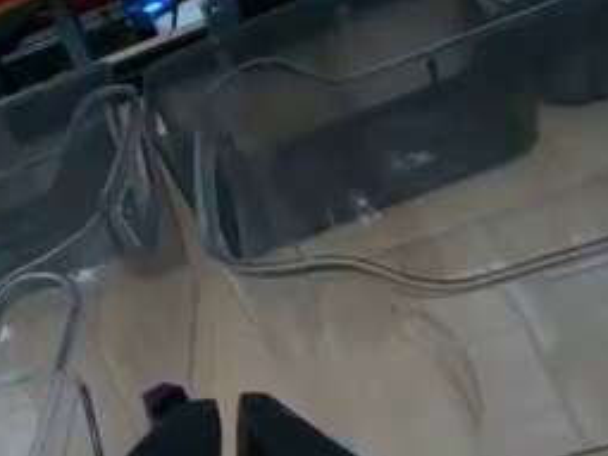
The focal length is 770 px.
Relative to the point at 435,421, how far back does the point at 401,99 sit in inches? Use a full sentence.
From the viewpoint, the point at 401,99 is farther than the point at 435,421 by approximately 6 inches.
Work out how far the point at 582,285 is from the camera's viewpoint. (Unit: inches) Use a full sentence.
The distance between the lens and the point at 582,285 is 15 inches.
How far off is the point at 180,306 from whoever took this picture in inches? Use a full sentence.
The camera depth at the point at 180,306 is 18 inches.
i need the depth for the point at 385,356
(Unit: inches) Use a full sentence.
Seen from the camera, the point at 385,356 lies at a depth of 14 inches.
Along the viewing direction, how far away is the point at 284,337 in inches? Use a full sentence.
In this image, the depth of the point at 284,337 is roughly 15 inches.
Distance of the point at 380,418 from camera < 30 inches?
Yes.
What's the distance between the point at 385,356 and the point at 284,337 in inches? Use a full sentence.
The actual distance between the point at 385,356 and the point at 284,337 is close to 2 inches.
